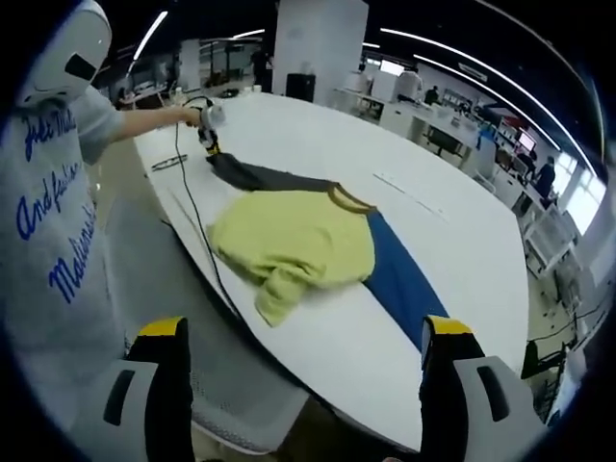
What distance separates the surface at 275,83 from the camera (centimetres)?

268.7

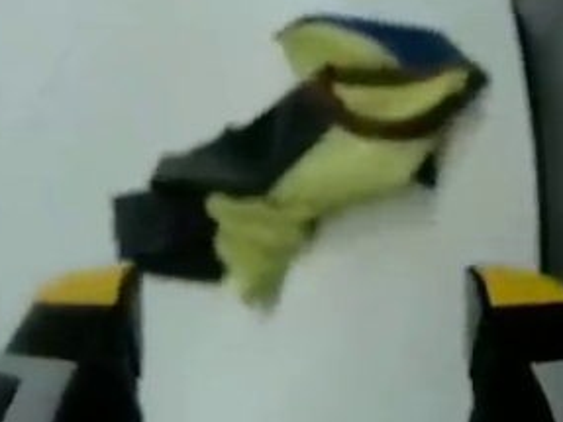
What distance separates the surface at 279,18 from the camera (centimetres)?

40.6

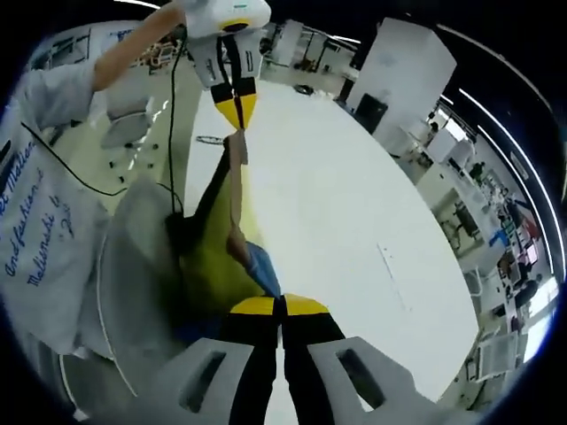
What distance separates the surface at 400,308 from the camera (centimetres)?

43.1

